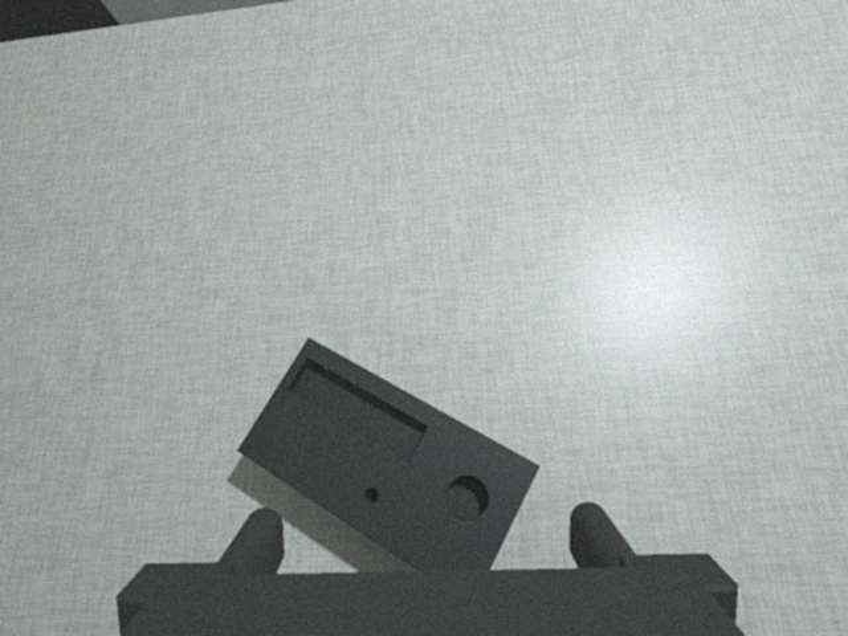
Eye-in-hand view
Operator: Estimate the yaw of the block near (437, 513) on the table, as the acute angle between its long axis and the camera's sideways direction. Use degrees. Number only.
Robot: 30
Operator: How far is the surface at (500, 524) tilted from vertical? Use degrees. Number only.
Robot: 90
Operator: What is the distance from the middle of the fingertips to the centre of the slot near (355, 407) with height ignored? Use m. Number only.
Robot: 0.060
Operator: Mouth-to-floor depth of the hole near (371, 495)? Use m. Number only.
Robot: 0.008
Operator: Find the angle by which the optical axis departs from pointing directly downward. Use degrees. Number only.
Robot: 19
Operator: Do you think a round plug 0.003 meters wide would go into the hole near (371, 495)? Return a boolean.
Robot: True
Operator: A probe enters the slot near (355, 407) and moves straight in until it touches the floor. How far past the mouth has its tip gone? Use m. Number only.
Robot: 0.006
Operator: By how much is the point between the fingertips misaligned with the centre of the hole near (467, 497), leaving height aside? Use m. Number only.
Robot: 0.016
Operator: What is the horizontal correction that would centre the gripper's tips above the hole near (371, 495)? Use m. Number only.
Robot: 0.030
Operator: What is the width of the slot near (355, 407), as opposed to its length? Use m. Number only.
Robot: 0.018
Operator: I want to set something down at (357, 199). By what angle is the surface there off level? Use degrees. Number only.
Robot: 0
